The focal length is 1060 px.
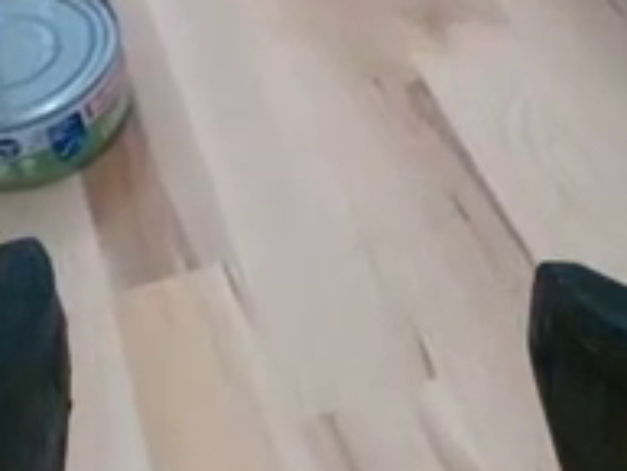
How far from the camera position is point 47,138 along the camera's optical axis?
357 millimetres

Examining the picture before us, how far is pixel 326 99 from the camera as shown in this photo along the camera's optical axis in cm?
39.2

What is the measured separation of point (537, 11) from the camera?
41.5cm

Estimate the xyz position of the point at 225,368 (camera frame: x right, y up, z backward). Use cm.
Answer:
(-2.7, -3.9, -32.3)

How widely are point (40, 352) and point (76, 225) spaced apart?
0.905 ft

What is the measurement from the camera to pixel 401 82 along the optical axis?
395 millimetres

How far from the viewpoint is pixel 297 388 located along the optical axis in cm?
31.8

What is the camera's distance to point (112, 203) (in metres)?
0.365

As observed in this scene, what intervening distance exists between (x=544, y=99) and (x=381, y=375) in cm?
12.8

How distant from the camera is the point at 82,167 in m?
0.374

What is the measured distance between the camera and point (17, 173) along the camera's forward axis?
363 mm

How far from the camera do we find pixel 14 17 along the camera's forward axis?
38.1 cm

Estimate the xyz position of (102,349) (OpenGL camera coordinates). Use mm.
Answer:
(-66, -35, -329)

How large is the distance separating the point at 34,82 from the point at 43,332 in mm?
286

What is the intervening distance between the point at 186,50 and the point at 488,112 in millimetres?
120

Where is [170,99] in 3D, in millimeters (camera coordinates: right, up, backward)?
(-55, 52, -397)
